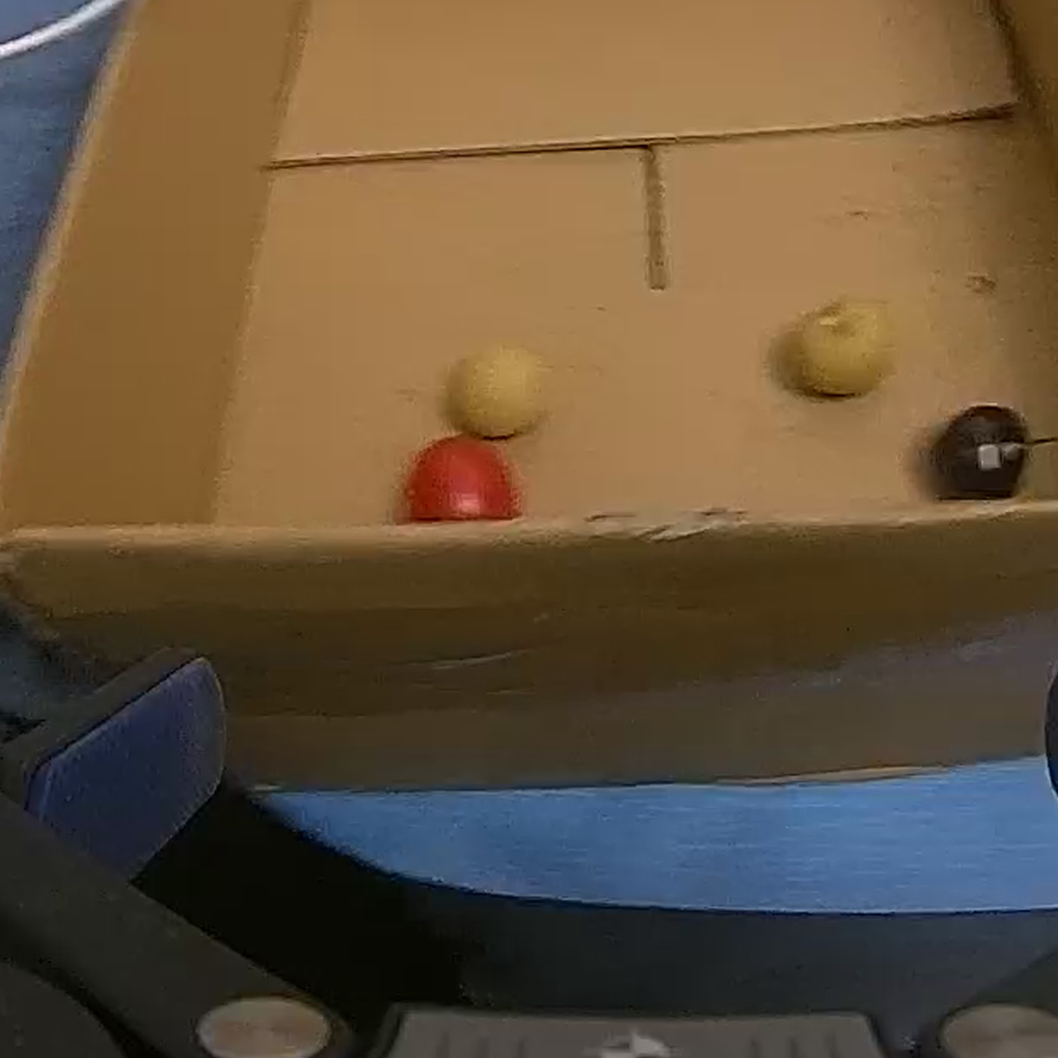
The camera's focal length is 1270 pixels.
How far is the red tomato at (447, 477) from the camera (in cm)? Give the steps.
True size ~ 2.8 cm
Edges: (408, 479), (513, 476)
Size in the image = sqrt((513 - 408)**2 + (479 - 476)**2) = 105 px
Depth = focal length * true size / size in the image = 1270 * 2.8 / 105 = 33.9 cm
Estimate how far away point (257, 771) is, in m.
0.327
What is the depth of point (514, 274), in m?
0.403
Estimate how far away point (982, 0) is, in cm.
45.1
